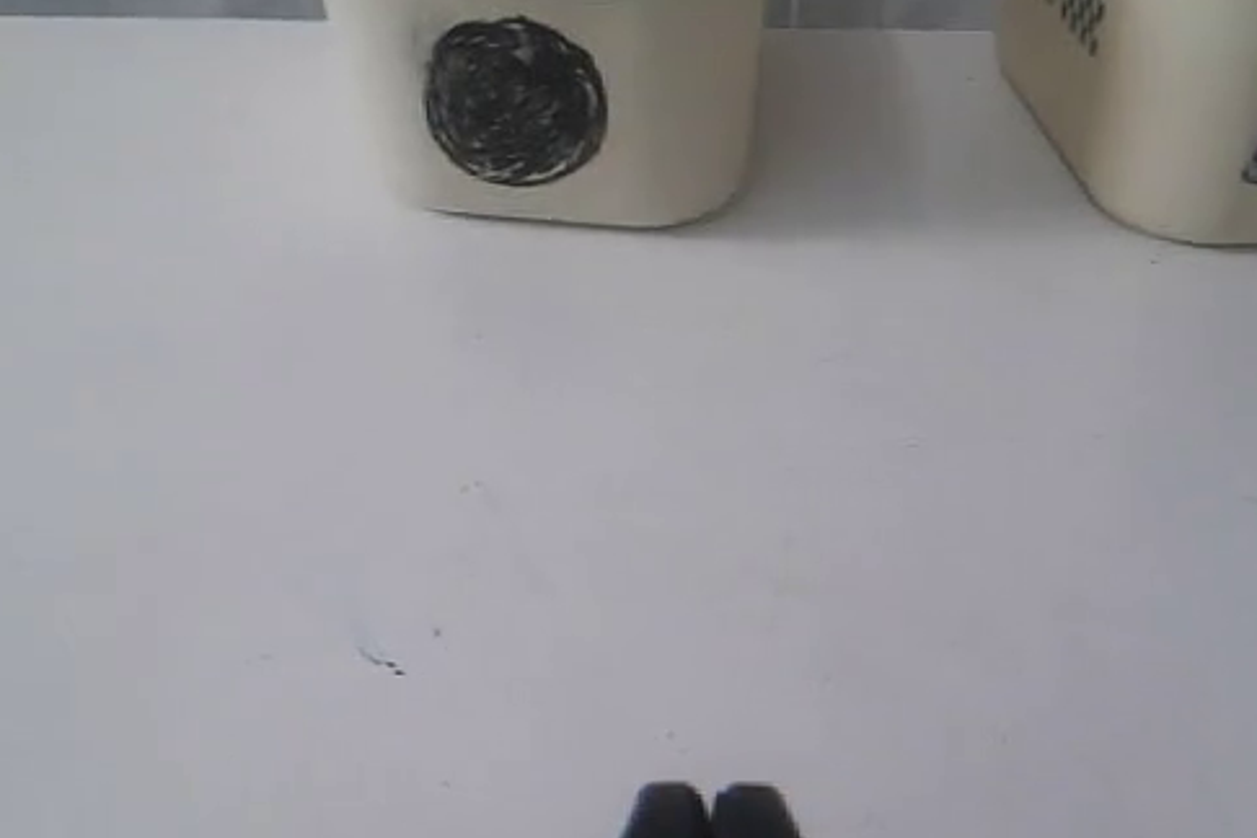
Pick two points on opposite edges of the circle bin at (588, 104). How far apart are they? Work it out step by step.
Actual span ≈ 14.4 cm
Opposite edges: (363, 100), (753, 100)
Span in the image = 753 - 363 = 390 px
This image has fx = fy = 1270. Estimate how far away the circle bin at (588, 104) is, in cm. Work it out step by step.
Depth = focal length · actual span / span in the image = 1270 · 14.4 / 390 = 46.9 cm
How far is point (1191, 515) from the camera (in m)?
0.385
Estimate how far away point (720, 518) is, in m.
0.374
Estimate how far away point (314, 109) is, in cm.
57.5
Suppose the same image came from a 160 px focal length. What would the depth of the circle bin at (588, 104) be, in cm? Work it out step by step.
Depth = focal length · actual span / span in the image = 160 · 14.4 / 390 = 5.9 cm
